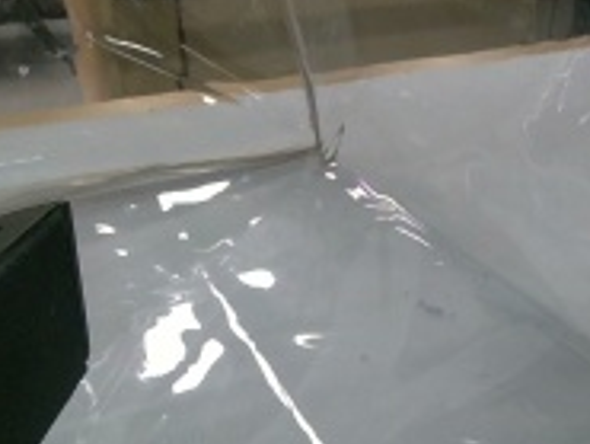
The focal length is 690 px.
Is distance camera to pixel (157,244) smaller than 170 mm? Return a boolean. false
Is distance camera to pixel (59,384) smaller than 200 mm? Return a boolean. true
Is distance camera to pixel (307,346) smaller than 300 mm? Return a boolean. true
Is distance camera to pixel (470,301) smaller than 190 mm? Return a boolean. false
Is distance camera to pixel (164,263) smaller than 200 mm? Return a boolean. false
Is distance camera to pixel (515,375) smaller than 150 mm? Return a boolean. false
